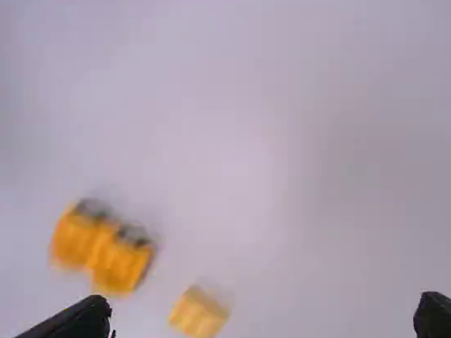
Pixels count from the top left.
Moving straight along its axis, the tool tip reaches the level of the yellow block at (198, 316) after 16 cm.
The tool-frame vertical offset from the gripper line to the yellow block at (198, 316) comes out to 18 cm down.
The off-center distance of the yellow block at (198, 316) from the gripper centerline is 6 cm to the left.
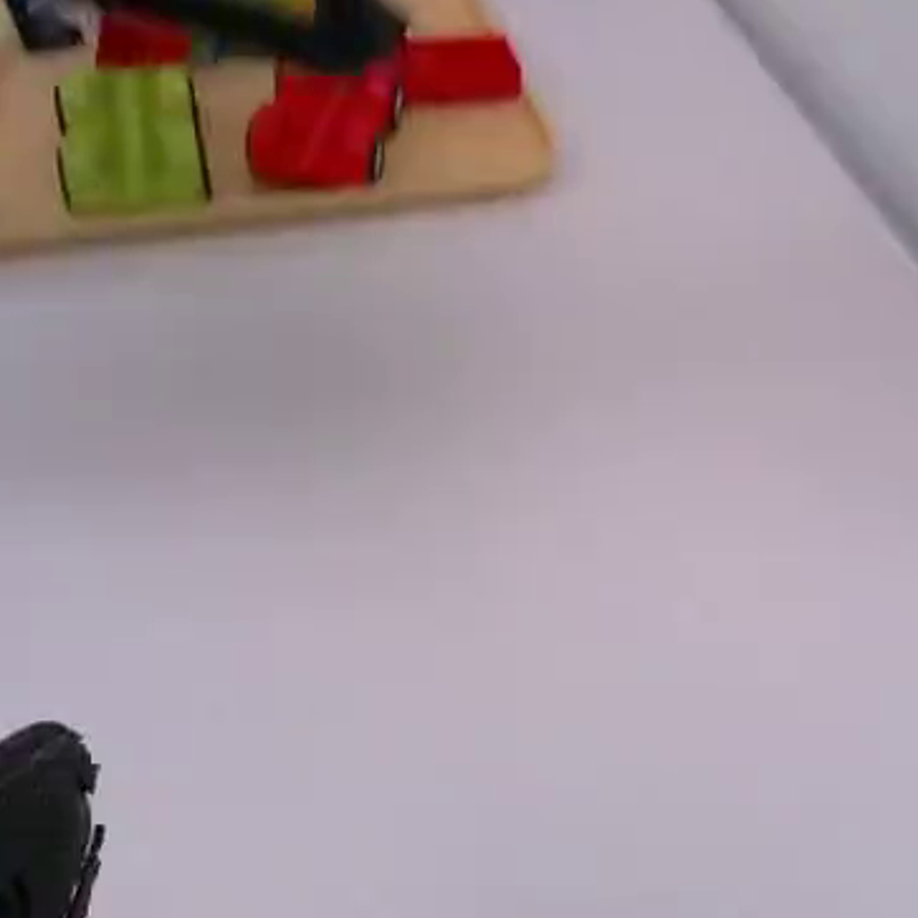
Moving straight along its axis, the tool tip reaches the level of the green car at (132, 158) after 37 cm.
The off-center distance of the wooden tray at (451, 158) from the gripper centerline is 6 cm to the left.
